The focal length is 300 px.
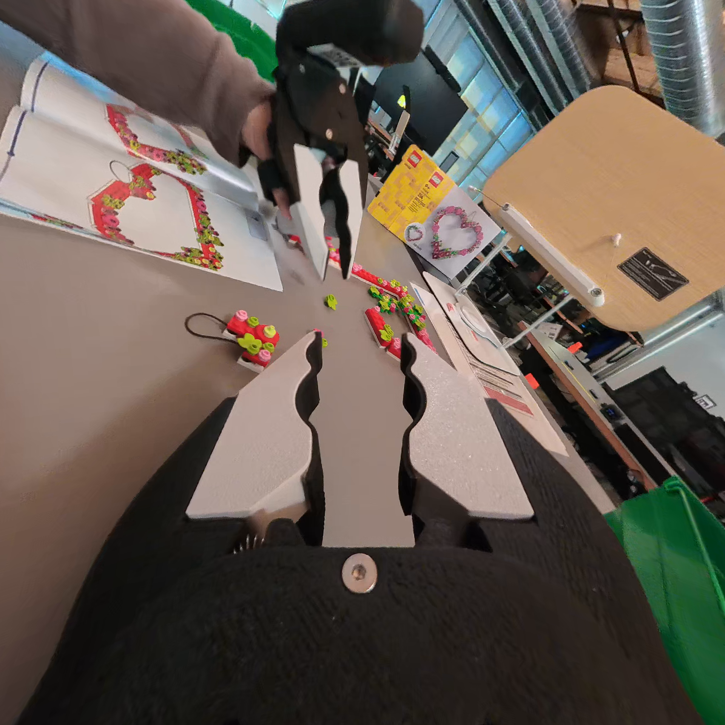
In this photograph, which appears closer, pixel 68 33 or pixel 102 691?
pixel 102 691

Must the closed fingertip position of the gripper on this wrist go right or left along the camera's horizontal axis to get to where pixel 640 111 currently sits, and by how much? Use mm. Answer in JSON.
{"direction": "right", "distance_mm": 396}

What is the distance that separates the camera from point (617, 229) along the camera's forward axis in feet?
1.409

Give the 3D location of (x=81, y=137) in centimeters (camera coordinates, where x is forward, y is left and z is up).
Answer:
(22.5, 20.8, 16.6)

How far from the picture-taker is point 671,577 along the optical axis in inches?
6.95

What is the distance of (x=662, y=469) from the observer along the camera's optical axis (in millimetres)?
1185

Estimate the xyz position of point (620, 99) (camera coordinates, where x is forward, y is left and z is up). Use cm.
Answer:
(44.6, -37.9, 38.6)

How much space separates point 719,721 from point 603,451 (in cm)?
162.5

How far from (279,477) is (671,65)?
440.9 centimetres

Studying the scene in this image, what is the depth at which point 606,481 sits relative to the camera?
258.8 cm

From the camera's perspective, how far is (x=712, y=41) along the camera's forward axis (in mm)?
2343

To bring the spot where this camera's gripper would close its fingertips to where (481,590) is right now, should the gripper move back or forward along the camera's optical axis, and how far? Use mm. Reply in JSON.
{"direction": "back", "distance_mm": 105}

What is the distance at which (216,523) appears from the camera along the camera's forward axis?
0.202 ft

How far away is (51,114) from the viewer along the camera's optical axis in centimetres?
22.0

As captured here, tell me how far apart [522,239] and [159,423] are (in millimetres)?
538

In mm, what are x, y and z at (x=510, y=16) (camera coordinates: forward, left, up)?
(4221, -2057, 4798)

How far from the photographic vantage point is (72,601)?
9.4 cm

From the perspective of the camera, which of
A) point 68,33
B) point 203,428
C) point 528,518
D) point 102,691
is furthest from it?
point 68,33

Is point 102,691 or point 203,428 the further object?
point 203,428

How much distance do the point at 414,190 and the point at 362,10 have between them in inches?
16.92

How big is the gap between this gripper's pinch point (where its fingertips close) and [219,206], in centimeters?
22.3

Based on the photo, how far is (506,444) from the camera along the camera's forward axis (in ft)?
0.256

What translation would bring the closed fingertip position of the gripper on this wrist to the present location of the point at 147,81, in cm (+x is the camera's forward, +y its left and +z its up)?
(9.2, 17.4, 21.3)

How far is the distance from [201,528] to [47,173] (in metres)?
0.253

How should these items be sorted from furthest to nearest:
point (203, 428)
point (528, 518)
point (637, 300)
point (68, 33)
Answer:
1. point (637, 300)
2. point (68, 33)
3. point (203, 428)
4. point (528, 518)

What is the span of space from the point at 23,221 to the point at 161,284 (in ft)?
0.218

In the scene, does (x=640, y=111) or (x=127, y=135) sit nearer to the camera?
(x=127, y=135)
